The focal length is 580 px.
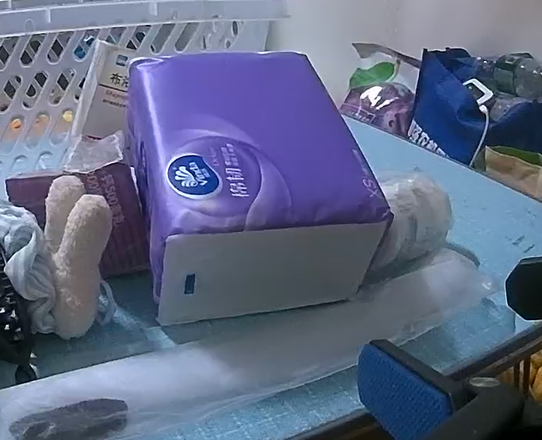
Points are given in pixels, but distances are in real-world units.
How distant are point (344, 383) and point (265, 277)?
0.06 metres

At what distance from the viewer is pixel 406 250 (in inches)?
11.62

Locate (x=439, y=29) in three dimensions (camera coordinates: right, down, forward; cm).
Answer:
(32.6, -35.0, 100.8)

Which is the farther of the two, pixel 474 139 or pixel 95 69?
pixel 474 139

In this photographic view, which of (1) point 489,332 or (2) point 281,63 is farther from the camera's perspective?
(2) point 281,63

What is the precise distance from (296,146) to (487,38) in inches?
32.24

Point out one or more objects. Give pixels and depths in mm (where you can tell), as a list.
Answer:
- white basket (63, 83): 329 mm
- purple tissue pack (249, 184): 231 mm
- cream plush gloves (78, 267): 223 mm
- long clear plastic bag (210, 373)

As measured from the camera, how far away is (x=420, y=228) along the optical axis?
0.30 metres

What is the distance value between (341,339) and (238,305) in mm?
50

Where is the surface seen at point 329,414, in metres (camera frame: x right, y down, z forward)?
(0.024, 0.074, 0.211)

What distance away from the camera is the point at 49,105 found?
0.33m

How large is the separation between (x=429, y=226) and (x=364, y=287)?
5.4cm

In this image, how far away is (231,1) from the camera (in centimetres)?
35.6

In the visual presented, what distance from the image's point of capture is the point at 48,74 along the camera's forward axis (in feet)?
1.05

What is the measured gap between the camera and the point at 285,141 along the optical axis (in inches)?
9.95

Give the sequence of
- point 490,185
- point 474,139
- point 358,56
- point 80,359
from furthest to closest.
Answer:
point 358,56, point 474,139, point 490,185, point 80,359

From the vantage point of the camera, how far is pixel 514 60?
813 millimetres

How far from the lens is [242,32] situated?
382 mm
